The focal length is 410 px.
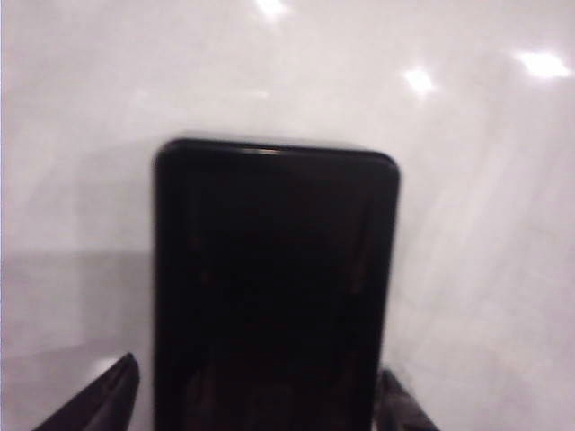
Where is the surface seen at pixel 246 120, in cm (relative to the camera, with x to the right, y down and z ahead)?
(-1.2, -2.4, 10.6)

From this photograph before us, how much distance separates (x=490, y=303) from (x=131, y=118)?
0.115 m

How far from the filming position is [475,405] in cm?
13.3

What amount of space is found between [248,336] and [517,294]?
0.083 meters

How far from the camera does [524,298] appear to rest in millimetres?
127

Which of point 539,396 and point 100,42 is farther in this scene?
point 539,396

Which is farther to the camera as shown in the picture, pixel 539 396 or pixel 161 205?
pixel 539 396

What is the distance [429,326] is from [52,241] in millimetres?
109

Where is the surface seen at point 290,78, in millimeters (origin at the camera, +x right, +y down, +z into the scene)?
(-1, -35, 106)

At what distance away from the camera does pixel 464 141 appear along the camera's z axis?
11.5 cm

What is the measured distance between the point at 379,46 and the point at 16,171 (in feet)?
0.320

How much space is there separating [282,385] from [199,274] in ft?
0.127

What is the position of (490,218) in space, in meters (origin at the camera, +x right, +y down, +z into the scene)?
(0.058, 0.001, 0.121)

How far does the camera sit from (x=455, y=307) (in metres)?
0.125

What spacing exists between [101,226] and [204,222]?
0.028 m

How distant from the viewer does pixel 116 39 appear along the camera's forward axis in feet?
0.325

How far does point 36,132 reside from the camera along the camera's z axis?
10.0 cm

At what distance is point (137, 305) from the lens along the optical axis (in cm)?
11.1

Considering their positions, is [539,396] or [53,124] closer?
[53,124]

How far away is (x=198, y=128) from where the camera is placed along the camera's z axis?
105mm

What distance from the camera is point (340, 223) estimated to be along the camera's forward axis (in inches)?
4.12
